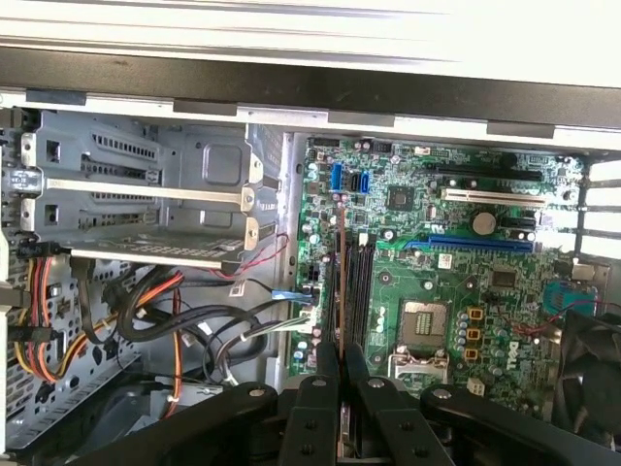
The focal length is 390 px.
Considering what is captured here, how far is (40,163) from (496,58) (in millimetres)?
360

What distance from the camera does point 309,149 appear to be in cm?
33.6

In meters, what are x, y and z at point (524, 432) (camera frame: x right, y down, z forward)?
(0.050, 0.045, 0.088)

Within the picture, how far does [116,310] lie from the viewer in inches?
11.92

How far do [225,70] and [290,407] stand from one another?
0.150 m

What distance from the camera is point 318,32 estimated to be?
34.6 cm

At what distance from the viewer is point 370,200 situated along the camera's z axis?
13.31 inches

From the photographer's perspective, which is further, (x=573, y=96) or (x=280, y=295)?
(x=280, y=295)

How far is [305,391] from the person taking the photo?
0.348 feet

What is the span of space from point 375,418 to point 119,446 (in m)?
0.058

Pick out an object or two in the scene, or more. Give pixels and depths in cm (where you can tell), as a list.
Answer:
- metal drive cage (147,194): 20.7 cm
- processor socket (424,325): 34.6 cm
- ram (342,277)

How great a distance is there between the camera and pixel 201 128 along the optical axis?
35.3 cm

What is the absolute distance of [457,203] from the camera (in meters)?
0.336

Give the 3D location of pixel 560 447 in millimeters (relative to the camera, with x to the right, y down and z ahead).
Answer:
(54, 45, 82)

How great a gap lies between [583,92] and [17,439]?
354 millimetres

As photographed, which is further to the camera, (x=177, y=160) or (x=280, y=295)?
(x=177, y=160)

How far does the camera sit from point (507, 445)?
0.291 ft

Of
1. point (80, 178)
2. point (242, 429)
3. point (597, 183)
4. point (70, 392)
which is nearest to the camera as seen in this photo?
point (242, 429)
